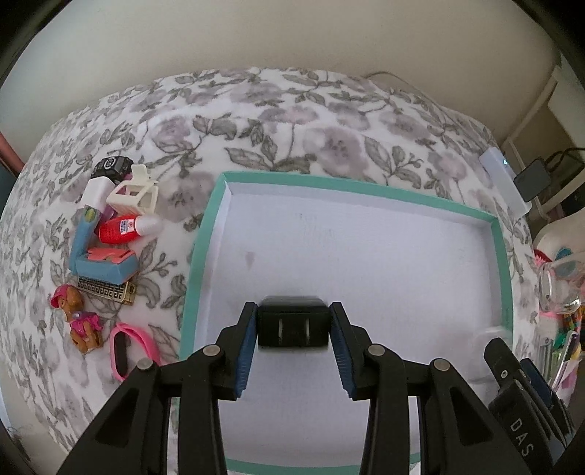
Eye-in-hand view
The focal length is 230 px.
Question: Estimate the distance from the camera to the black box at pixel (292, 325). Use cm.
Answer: Around 11.0 cm.

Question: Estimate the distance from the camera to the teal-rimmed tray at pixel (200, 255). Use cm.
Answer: Around 15.3 cm.

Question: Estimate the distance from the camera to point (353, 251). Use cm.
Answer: Around 18.3 cm.

